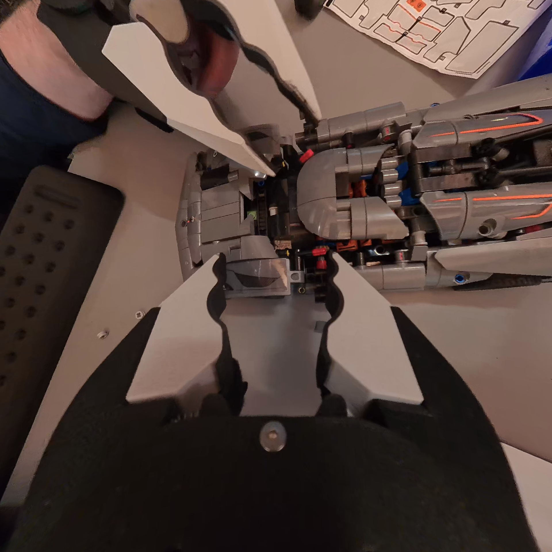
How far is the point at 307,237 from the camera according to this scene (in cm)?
15.4

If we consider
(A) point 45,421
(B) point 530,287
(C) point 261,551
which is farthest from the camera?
(A) point 45,421

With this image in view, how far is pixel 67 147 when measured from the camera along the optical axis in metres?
0.25

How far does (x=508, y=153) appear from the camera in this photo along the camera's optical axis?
0.12m

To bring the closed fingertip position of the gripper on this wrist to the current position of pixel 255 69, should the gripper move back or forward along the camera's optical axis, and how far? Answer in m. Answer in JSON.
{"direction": "forward", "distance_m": 0.077}

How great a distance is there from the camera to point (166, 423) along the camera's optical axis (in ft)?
0.18

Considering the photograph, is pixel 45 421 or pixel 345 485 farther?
pixel 45 421

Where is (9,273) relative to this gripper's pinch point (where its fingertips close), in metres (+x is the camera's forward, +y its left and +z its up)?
(0.065, 0.251, -0.012)

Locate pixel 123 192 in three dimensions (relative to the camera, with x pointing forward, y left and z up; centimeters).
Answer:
(23.5, 15.5, 8.4)

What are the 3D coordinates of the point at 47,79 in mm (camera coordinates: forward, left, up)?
(199, 196, 168)

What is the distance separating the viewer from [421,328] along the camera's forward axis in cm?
18.1

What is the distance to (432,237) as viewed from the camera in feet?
0.45

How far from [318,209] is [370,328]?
8.2 cm

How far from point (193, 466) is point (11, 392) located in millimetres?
280

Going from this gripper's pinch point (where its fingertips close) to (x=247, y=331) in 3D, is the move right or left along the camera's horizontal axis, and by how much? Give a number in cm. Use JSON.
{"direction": "left", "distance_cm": 2.6}

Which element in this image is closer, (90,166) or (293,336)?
(293,336)

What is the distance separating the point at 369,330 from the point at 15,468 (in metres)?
0.35

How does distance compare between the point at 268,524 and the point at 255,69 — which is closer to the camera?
the point at 268,524

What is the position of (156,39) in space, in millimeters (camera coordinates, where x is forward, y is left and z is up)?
(113, 58, 115)

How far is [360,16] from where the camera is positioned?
0.711ft

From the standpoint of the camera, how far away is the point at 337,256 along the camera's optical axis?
12.4 centimetres

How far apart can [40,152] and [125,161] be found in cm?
9.6

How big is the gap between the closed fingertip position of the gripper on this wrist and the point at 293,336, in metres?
0.08

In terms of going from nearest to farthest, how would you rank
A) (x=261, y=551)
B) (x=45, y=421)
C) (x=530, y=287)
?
(x=261, y=551)
(x=530, y=287)
(x=45, y=421)

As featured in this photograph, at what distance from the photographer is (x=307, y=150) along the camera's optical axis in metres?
0.15

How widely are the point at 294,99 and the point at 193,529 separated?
0.16m

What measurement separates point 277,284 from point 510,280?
14.3cm
